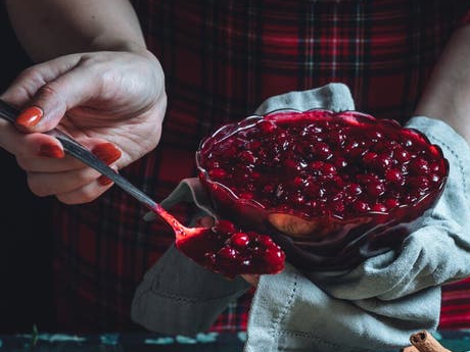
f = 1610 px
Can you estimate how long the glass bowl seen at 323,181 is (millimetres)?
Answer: 144
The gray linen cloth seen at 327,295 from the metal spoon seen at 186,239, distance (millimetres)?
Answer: 95
